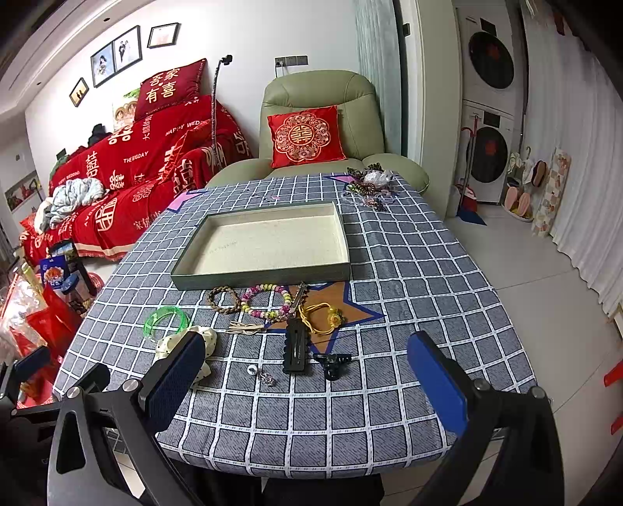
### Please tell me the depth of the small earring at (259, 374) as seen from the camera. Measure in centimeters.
Looks like 25.1 cm.

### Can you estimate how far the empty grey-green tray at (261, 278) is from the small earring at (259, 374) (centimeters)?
It comes to 14.4 cm.

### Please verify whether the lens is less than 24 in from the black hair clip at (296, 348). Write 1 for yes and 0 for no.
1

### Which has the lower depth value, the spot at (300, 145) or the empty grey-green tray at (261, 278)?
The empty grey-green tray at (261, 278) is closer to the camera.

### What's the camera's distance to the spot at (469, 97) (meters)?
That's 1.041 m.

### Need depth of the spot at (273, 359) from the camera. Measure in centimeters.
That's 26.7 cm.

